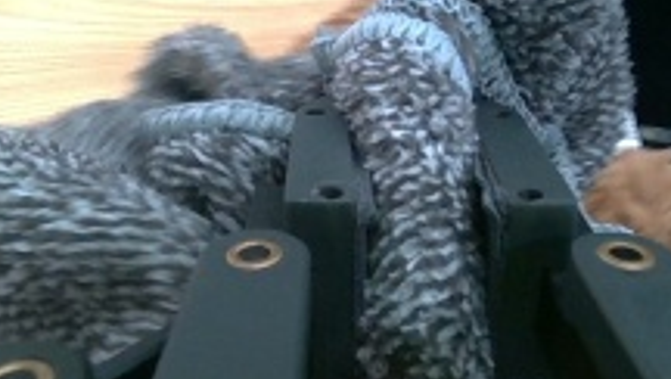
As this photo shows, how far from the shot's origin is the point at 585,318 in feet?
0.231

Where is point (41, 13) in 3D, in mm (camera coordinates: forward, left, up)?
(288, 124, 75)

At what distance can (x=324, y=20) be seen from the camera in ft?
1.305

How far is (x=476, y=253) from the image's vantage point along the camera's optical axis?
9.1 cm

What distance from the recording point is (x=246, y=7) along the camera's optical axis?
0.366 metres

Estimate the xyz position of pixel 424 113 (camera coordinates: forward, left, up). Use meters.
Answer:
(0.098, -0.013, 0.011)

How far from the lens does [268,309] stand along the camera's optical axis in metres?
0.068

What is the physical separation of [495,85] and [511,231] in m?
0.040

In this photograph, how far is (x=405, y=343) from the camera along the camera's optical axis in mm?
86

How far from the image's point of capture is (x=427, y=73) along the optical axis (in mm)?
101

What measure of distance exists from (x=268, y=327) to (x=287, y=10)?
34.0cm

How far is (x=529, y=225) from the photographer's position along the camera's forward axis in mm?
83

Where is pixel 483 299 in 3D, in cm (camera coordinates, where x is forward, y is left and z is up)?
(8.9, -2.0, -1.5)

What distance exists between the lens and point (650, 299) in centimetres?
6.8

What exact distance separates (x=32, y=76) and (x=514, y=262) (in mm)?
232
